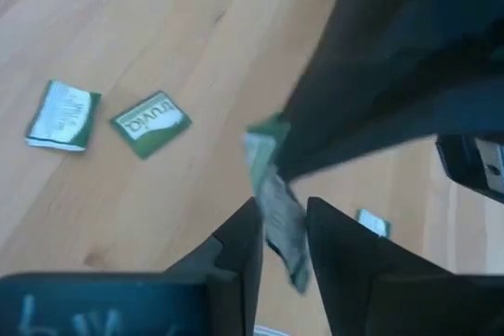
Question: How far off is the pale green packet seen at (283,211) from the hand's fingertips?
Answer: ~0.6 in

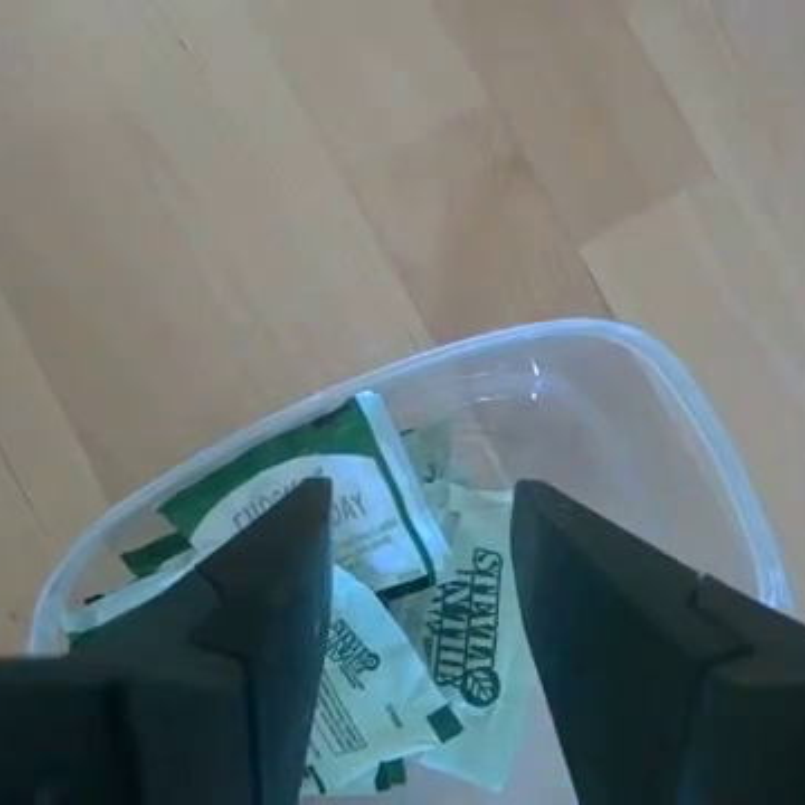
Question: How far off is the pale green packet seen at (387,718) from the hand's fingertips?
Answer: ~2.6 in

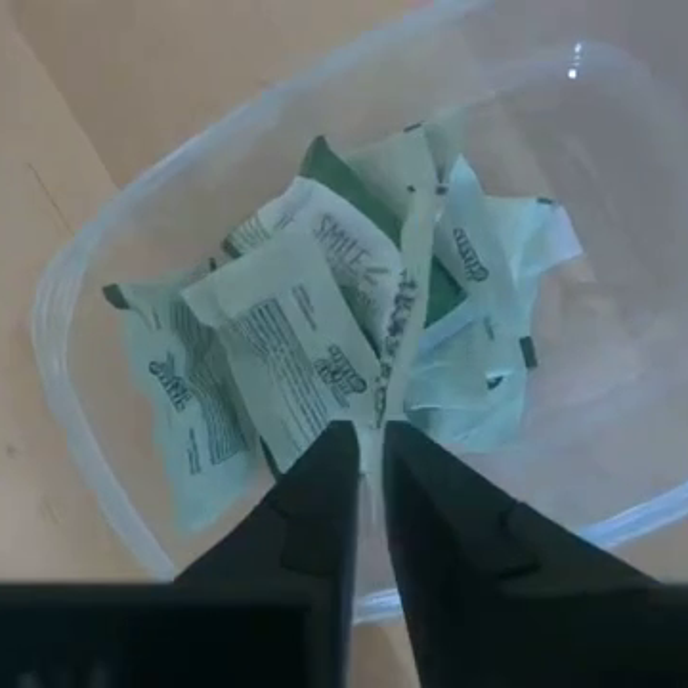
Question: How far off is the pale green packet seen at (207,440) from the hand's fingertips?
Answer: ~2.0 in

